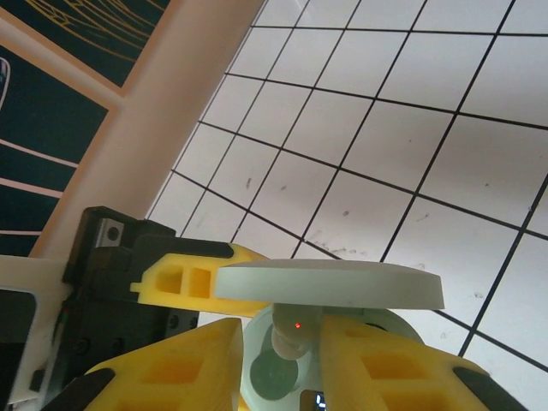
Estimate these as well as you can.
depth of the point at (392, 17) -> 452 millimeters.
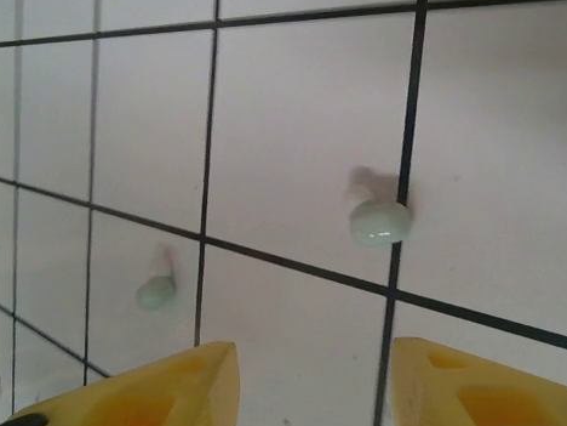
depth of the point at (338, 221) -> 185 millimeters.
